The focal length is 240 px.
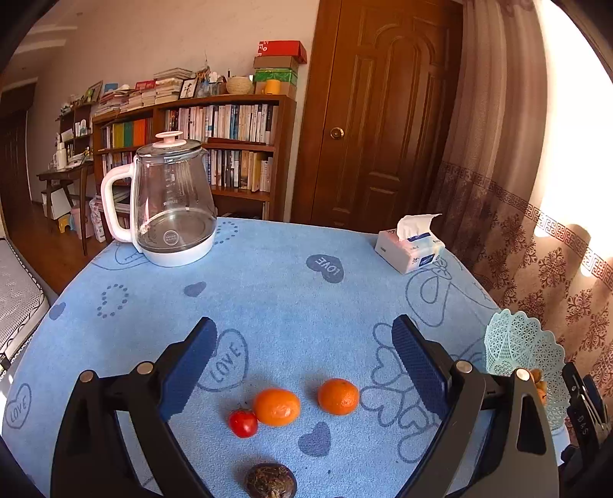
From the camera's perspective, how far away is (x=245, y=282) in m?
0.34

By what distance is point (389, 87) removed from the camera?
991 mm

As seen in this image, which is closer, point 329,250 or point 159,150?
point 159,150

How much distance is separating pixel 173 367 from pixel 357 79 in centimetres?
139.8

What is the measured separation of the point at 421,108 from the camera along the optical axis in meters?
1.01

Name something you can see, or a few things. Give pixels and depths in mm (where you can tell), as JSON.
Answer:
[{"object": "orange mandarin", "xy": [276, 406], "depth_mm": 167}, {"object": "small red tomato", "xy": [243, 422], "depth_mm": 153}, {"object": "rough crown", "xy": [271, 485]}]

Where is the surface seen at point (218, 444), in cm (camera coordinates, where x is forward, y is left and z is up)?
(14.5, 7.5, -16.9)

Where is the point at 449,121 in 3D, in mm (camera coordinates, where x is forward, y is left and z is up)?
(1001, -824, 744)

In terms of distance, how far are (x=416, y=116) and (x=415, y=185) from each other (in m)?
0.41

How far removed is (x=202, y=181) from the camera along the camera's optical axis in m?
0.34

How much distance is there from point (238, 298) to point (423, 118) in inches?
52.02

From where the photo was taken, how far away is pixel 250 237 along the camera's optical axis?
17.49 inches

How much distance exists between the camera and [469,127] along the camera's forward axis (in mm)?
728

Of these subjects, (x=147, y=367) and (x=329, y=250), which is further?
(x=329, y=250)

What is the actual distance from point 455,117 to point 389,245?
3.134ft

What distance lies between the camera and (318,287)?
0.35m

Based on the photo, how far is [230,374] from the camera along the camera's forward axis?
21.3 cm

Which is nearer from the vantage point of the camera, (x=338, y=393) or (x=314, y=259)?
(x=338, y=393)
